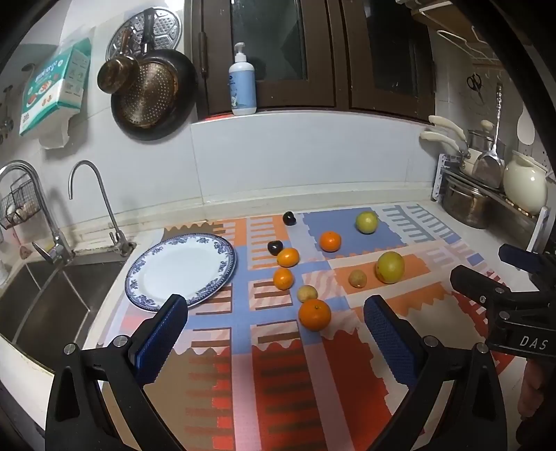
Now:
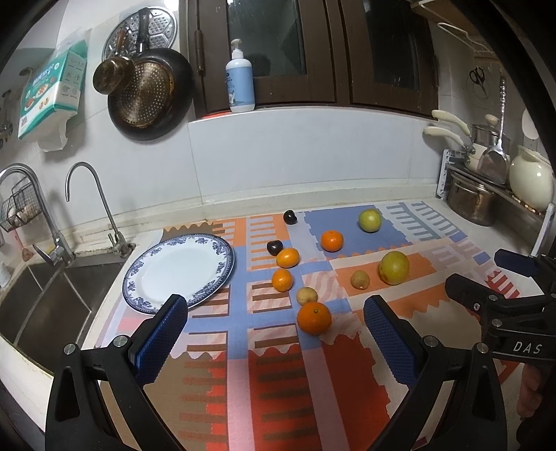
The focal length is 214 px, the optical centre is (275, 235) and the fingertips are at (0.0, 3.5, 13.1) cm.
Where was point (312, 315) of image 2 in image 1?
[313, 311]
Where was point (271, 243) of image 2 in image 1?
[271, 243]
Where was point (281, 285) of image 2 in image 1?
[282, 283]
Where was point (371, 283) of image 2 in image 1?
[368, 282]
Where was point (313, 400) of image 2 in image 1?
[315, 393]
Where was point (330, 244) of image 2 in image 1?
[328, 244]
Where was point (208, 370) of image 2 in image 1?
[213, 365]
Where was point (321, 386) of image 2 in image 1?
[322, 380]
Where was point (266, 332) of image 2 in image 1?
[268, 328]
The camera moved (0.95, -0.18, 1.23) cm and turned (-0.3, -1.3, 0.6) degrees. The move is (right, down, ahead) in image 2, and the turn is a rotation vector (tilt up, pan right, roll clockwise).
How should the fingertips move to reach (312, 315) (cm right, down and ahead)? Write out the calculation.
Match in image 1: (313, 311)
Lens distortion: small
With the camera's turn undone = (313, 311) rotated by (0.3, 1.3, -0.6) degrees = (319, 310)
Disparity in x = 319 - 312 = 7 px, too small to triangulate
Depth by eye ≈ 22.5 cm
Right of the camera ≈ 4.2 cm
Down from the camera ≈ 8.9 cm
Offset = (right, down, depth) - fingertips = (4.2, 8.9, 22.5) - (0.0, 3.5, 13.1) = (4.2, 5.4, 9.4) cm
Would closing now pinch that exact spot? no
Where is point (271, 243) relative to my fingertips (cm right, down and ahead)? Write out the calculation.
Match in image 1: (271, 243)
Lens distortion: small
With the camera's turn undone = (271, 243) rotated by (0.3, 1.3, -0.6) degrees = (276, 242)
Disparity in x = 276 - 271 = 5 px, too small to triangulate
Depth by eye ≈ 37.1 cm
Right of the camera ≈ -0.7 cm
Down from the camera ≈ 1.2 cm
Offset = (right, down, depth) - fingertips = (-0.7, 1.2, 37.1) - (0.0, 3.5, 13.1) = (-0.7, -2.3, 24.0) cm
Would closing now pinch that exact spot? no
